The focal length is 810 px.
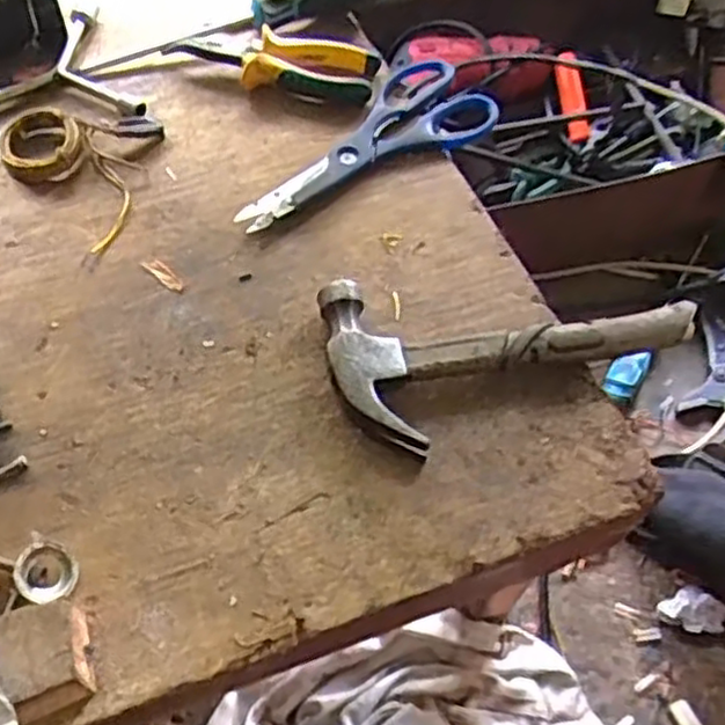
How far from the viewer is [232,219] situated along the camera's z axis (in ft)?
1.70

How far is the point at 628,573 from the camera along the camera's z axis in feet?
2.44

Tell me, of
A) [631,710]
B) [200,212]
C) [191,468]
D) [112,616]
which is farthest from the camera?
[631,710]

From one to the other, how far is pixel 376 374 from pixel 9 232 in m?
0.26

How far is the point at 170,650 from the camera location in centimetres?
37.7

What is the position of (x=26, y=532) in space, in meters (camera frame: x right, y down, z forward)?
(-0.174, 0.087, 0.405)

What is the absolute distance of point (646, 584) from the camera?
74.1 cm

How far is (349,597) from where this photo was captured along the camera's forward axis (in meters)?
0.40

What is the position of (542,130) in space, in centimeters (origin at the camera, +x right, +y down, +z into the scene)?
(18.8, -24.6, 87.7)

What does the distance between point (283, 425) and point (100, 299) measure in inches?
5.62

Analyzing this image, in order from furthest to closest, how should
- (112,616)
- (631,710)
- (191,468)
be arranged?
(631,710) > (191,468) > (112,616)

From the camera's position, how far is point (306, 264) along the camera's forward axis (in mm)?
502

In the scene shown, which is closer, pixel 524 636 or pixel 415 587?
pixel 415 587

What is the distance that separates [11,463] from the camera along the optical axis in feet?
1.38

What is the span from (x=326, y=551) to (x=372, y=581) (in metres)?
0.03

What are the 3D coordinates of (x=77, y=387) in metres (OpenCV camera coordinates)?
(-0.164, 0.014, 0.451)

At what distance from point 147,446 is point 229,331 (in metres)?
0.09

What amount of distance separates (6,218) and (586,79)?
62.8cm

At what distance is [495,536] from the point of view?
16.33 inches

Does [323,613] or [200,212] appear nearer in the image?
[323,613]

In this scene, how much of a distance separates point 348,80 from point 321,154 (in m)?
0.07

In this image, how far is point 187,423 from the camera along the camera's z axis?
44.1 centimetres

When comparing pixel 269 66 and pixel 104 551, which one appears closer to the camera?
pixel 104 551
